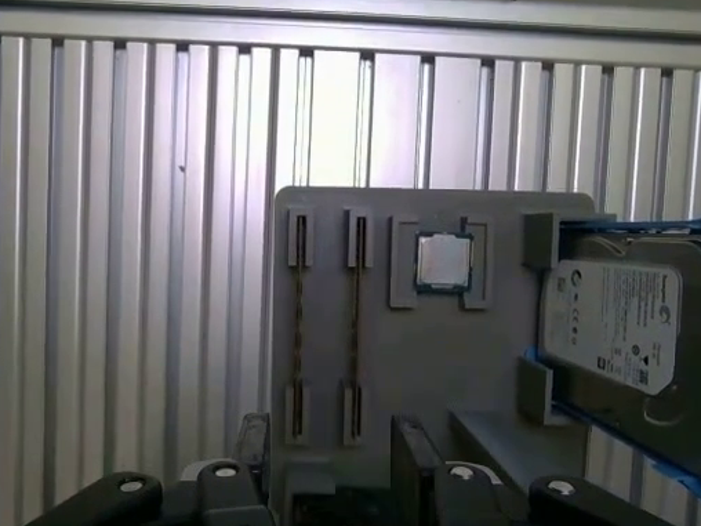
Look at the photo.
If the ram were picked up and set down at the small square silver processor, it would have traveled across the image to the right.
Vertical direction of the small square silver processor from the grey slotted parts holder near 402,366 in the frame: up
In the photo, the blue-framed silver hard drive appears, relative to the small square silver processor, more to the right.
If the robot picked up the blue-framed silver hard drive, it would carry it to the grey slotted parts holder near 402,366 by moving it to the left in the frame.
